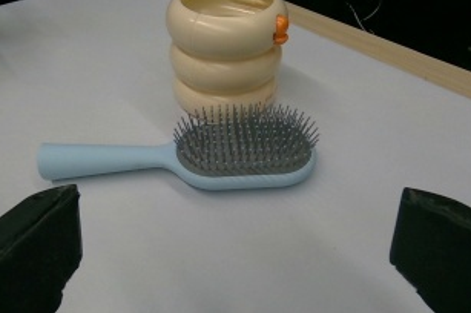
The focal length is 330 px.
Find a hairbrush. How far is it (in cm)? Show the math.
Pixel: (244, 148)
Endpoints: (37, 158), (314, 144)
Size in pixels = √((314 - 37)² + (158 - 144)²) = 277 px
True size ≈ 22.1 cm
Distance = focal length × true size / size in pixels = 330 × 22.1 / 277 = 26.3 cm
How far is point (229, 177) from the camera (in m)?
0.25
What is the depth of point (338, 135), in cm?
30.2
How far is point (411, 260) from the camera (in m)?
0.08
